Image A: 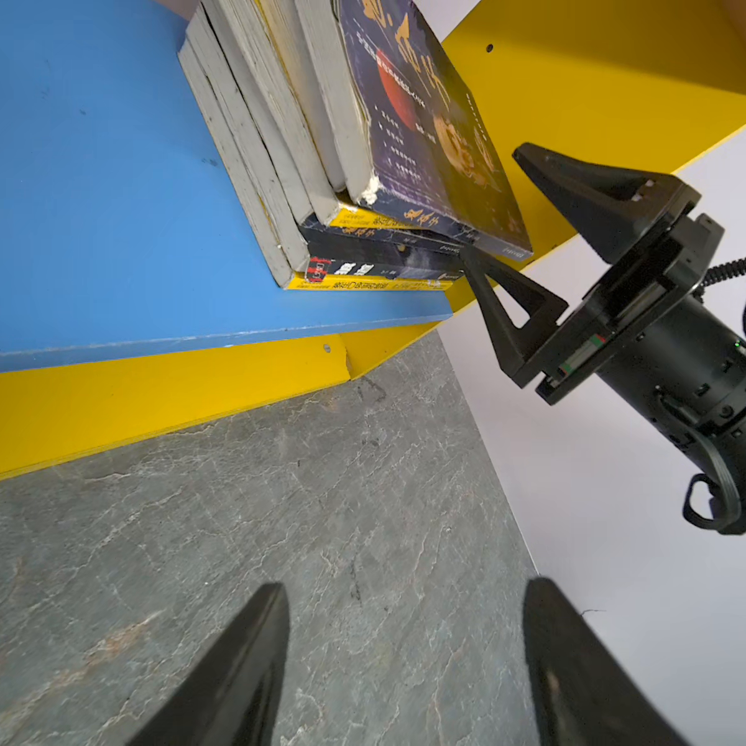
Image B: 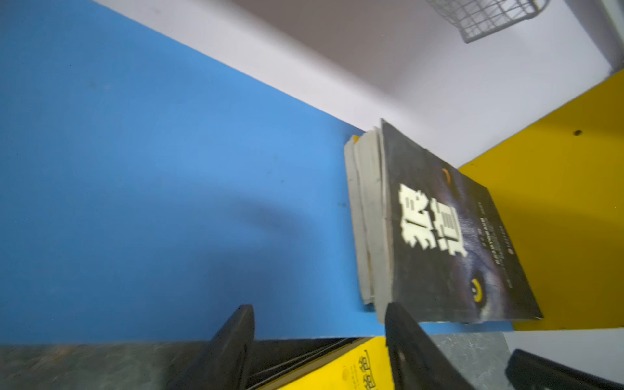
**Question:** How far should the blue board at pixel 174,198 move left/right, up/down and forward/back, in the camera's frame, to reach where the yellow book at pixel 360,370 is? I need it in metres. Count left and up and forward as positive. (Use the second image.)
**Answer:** (-0.134, -0.173, 0.100)

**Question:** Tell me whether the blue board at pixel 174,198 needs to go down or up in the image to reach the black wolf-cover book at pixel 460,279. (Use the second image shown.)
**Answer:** down

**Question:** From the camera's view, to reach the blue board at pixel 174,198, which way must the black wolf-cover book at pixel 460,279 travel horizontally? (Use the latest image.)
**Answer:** left

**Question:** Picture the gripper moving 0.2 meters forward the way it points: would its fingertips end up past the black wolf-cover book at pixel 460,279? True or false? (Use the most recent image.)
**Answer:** True

